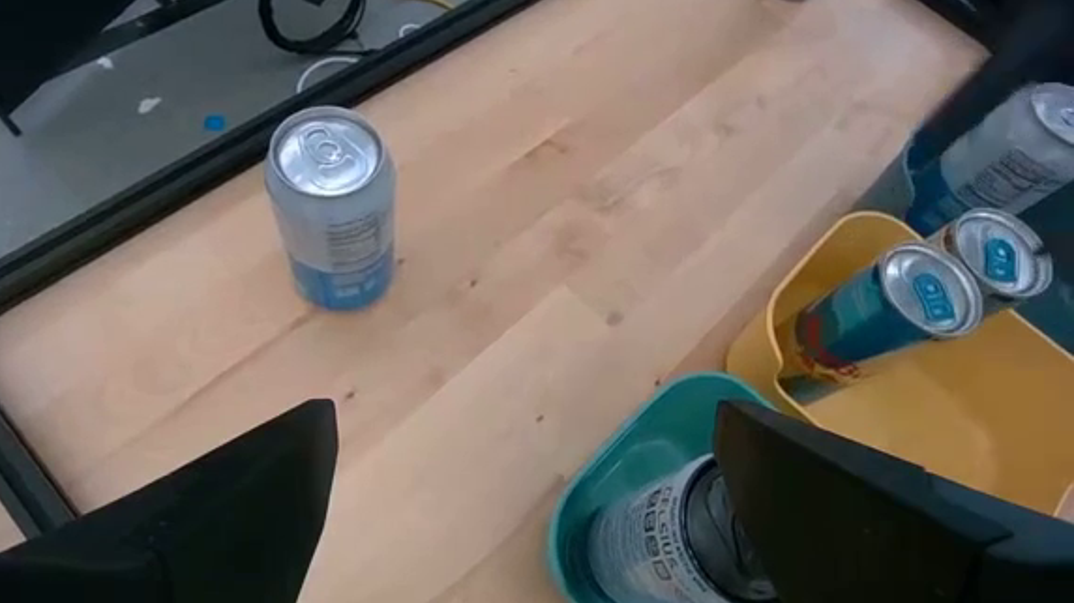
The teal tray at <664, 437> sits 370 millimetres from the camera.
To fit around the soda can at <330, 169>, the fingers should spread 58 millimetres.
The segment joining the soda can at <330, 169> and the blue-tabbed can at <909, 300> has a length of 281 millimetres.
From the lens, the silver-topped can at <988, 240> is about 305 millimetres away.
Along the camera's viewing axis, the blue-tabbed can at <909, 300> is 283 millimetres out.
